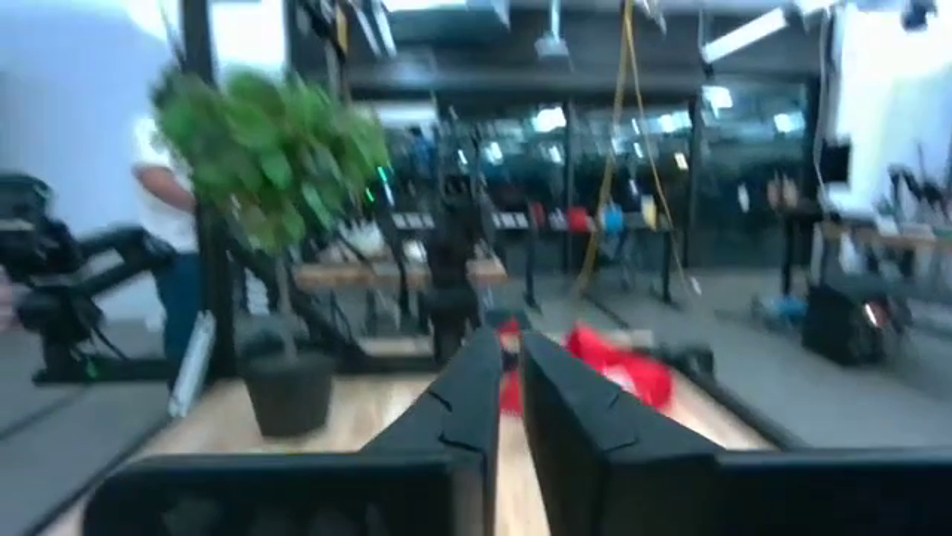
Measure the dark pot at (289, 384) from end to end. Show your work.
Physical size ≈ 9.0 cm
Opposite edges: (250, 398), (330, 392)
Size in the image = √((330 - 250)² + (398 - 392)²) = 80 px
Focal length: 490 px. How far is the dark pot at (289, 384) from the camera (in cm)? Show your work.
Depth = focal length × physical size / size in the image = 490 × 9.0 / 80 = 55.1 cm
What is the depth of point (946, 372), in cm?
293.5
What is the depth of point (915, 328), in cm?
315.3
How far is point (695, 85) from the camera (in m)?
4.815
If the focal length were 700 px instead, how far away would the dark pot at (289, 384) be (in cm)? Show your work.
Depth = focal length × physical size / size in the image = 700 × 9.0 / 80 = 78.8 cm
